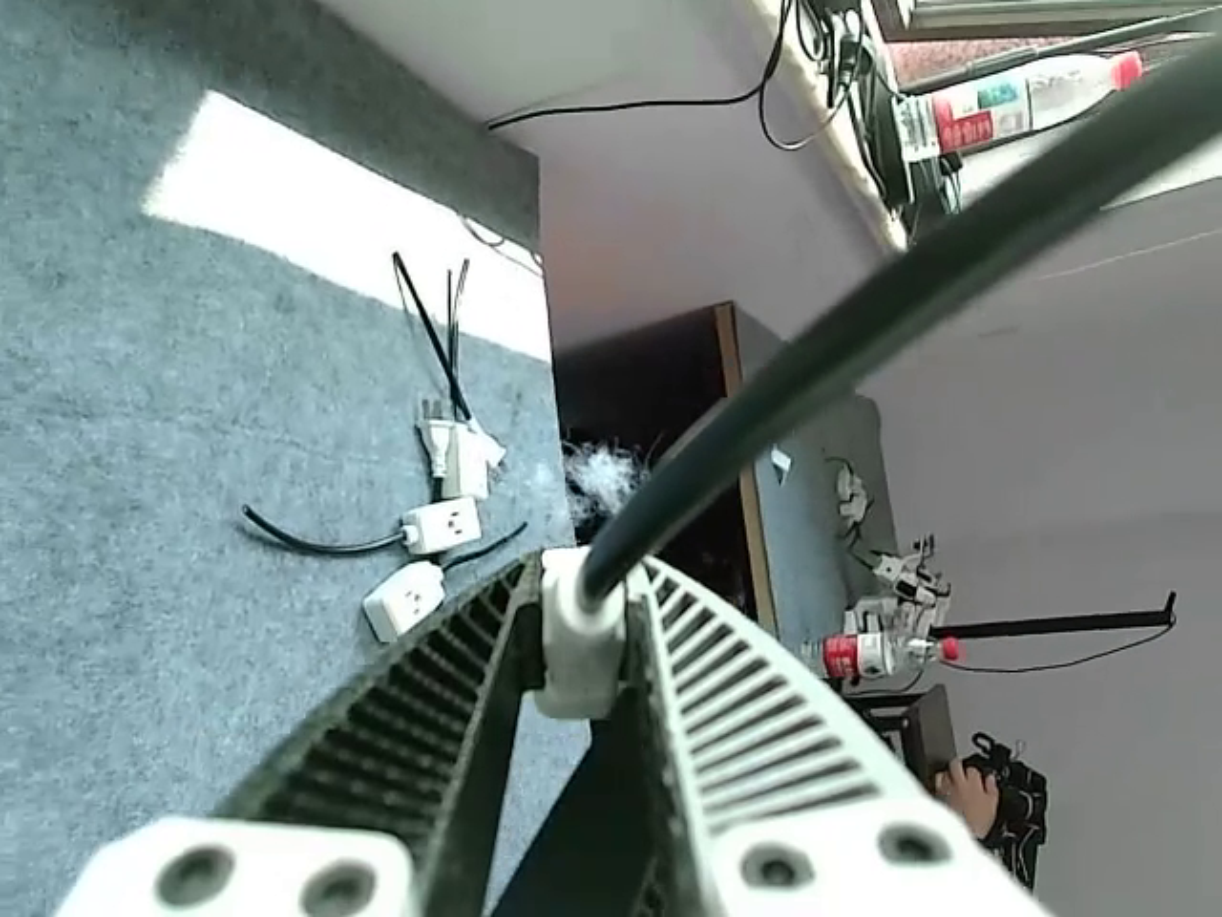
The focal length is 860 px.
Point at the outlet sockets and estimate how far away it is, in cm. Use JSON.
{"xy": [442, 526], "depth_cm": 53.6}
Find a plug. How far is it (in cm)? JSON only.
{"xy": [575, 660], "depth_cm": 12.4}
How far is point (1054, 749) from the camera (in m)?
1.635
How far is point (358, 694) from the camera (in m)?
0.097
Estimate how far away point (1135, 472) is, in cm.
150.9
